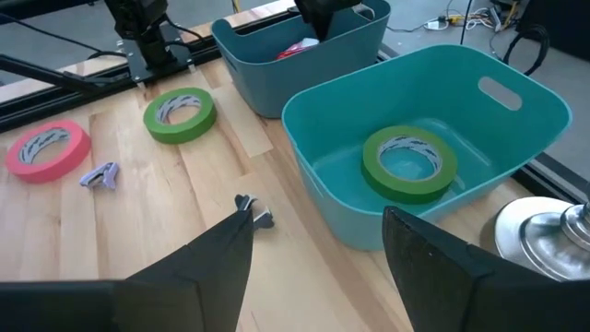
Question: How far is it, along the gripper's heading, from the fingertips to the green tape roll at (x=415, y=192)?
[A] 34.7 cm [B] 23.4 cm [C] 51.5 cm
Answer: [B]

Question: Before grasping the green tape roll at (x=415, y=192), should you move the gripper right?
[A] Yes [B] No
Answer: [A]

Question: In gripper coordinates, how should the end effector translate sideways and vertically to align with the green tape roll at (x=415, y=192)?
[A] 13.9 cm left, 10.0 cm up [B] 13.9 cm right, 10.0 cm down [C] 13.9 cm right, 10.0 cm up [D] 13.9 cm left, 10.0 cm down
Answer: [B]

